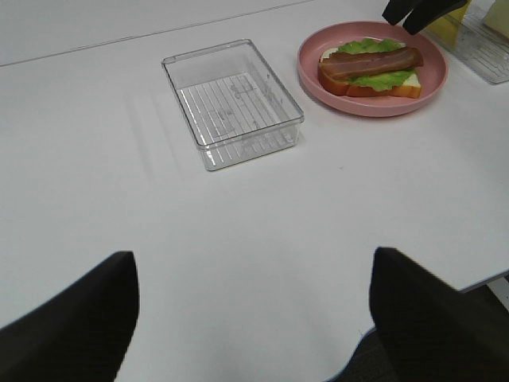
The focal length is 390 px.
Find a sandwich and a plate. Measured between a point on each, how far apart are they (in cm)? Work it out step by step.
Sandwich: at (367, 68), depth ≈ 53.7 cm
Plate: at (432, 73), depth ≈ 56.0 cm
Gap across the image ≈ 9.8 cm
Depth gap = 56.0 - 53.7 = 2.3 cm
Distance = √(gap across the image² + depth gap²) = √(9.8² + 2.3²) = 10.1 cm
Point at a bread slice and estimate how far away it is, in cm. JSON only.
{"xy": [410, 87], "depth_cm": 53.2}
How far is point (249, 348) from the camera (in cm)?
34.1
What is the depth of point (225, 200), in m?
0.447
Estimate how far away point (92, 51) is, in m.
0.653
